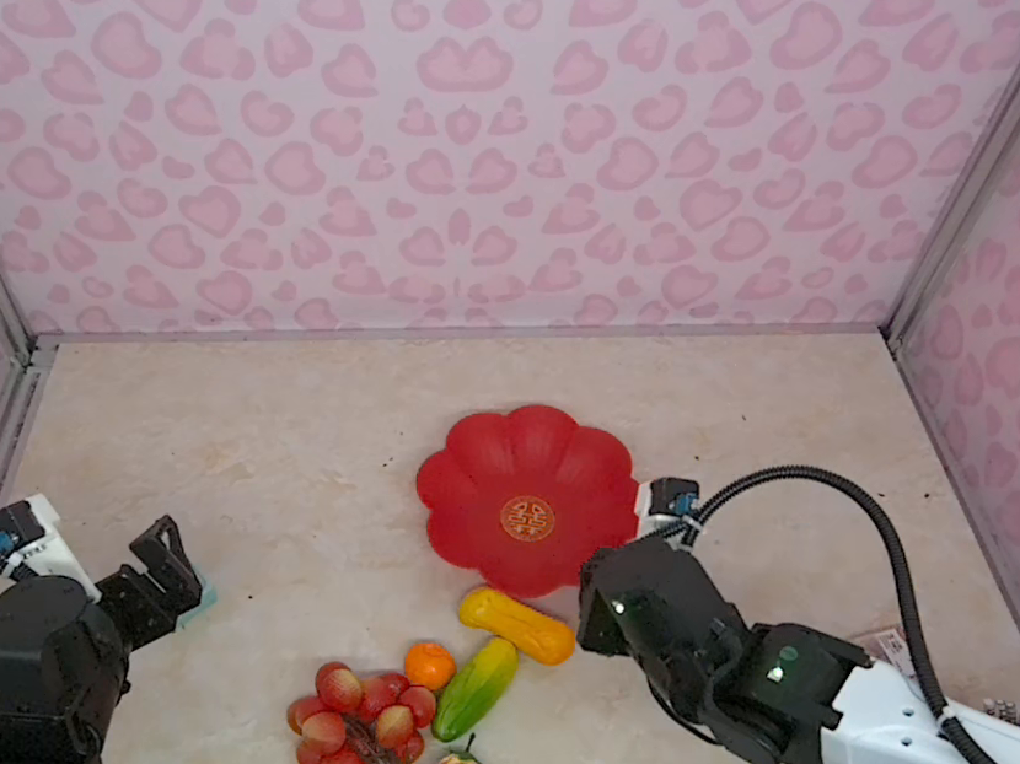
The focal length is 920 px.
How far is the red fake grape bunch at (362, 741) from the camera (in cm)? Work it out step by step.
Real size ~ 11.5 cm
Edges: (300, 741), (423, 741)
Apparent size = 423 - 300 = 123 px
Depth = focal length * real size / apparent size = 920 * 11.5 / 123 = 86.0 cm
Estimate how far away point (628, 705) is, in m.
0.908
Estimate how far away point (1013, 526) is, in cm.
106.3
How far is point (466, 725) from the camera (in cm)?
86.4
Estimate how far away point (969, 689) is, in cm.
92.1
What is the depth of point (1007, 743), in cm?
49.0
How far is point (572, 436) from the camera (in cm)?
107.4
